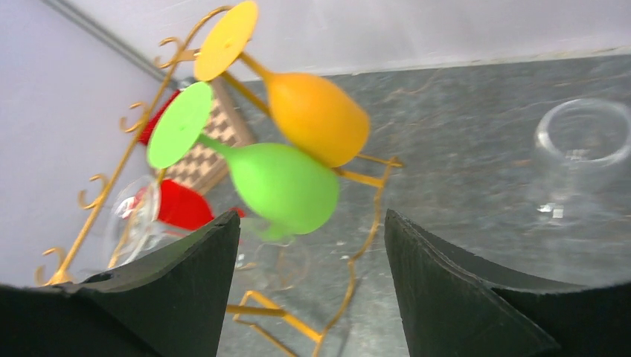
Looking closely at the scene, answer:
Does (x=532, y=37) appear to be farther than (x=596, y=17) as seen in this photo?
Yes

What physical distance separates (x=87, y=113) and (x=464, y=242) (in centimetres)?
86.6

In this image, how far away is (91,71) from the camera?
2.537 feet

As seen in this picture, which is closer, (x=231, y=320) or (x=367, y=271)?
(x=367, y=271)

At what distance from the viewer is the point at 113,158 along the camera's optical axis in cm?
83.3

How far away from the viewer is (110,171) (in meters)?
0.831

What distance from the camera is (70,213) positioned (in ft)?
2.514

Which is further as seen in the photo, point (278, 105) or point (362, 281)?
point (362, 281)

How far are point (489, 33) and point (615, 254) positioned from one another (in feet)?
1.096

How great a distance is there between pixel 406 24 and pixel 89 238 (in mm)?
868

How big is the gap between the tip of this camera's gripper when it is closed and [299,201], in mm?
155

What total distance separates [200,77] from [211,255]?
0.192 m

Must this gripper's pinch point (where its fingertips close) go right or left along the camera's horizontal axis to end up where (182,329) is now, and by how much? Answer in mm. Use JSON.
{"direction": "left", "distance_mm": 34}

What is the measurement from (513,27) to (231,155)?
442 mm

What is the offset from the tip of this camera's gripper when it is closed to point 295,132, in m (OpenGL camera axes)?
(-0.017, 0.062, -0.158)

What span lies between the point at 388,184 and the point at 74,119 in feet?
2.433

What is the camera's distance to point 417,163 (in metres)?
0.505

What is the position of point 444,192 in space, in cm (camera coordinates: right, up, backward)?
(19.1, -1.8, -46.8)

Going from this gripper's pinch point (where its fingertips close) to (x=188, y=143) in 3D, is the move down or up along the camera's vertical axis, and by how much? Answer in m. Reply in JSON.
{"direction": "up", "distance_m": 0.043}

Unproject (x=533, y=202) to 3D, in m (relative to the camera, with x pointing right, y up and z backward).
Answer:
(0.280, -0.029, -0.406)

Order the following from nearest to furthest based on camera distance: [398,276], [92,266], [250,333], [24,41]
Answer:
[398,276]
[250,333]
[24,41]
[92,266]

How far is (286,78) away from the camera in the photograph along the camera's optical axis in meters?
0.296

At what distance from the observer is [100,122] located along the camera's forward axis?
802 mm

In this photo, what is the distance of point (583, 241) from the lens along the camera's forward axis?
0.368 m

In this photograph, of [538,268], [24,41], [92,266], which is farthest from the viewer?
[92,266]

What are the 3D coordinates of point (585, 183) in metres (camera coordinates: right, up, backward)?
(0.330, -0.004, -0.386)

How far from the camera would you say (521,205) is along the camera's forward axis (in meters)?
0.412
